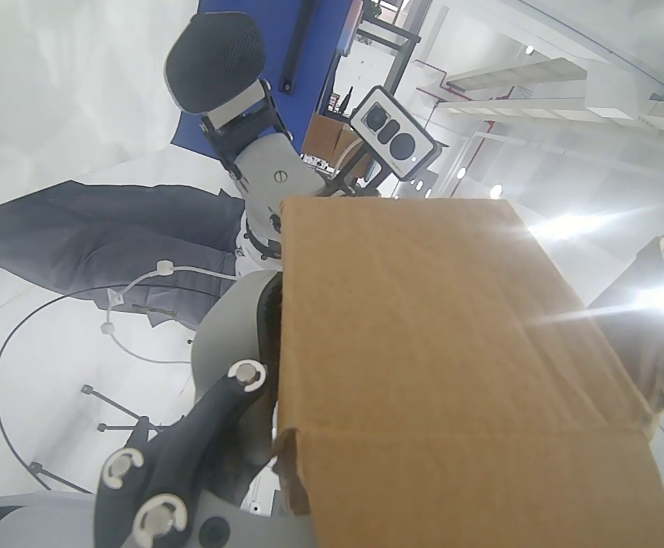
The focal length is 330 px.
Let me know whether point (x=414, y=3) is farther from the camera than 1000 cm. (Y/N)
N

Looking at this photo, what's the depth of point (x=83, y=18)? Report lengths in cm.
Its depth is about 23.6 cm.

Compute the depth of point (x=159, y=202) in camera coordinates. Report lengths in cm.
83.8 cm from the camera.

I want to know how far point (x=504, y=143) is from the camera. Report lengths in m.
It's about 7.207 m away.

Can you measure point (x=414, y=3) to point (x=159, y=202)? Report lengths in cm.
675.3 cm

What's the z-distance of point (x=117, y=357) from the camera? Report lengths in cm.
The depth is 201.7 cm.

